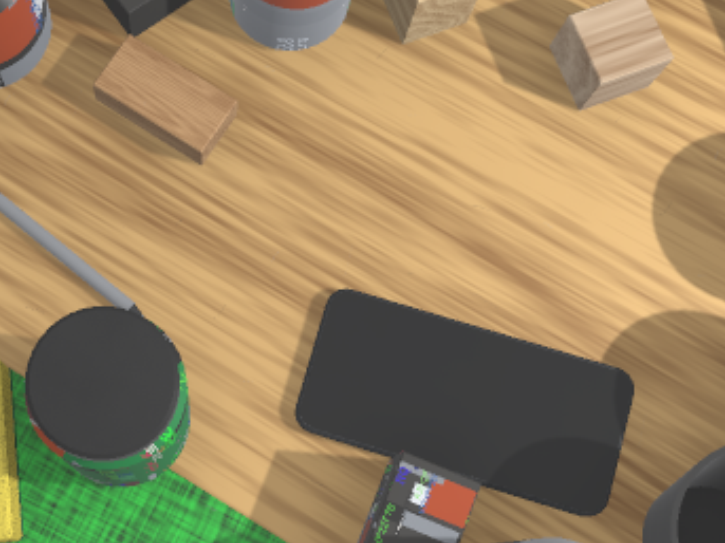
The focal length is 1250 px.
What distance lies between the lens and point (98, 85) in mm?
651

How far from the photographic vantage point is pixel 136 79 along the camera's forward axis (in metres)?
0.655

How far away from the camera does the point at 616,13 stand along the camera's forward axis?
0.675 m

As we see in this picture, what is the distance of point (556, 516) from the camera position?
0.649 metres

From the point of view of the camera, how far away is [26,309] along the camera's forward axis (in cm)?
64.1

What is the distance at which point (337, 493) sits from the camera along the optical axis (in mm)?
638
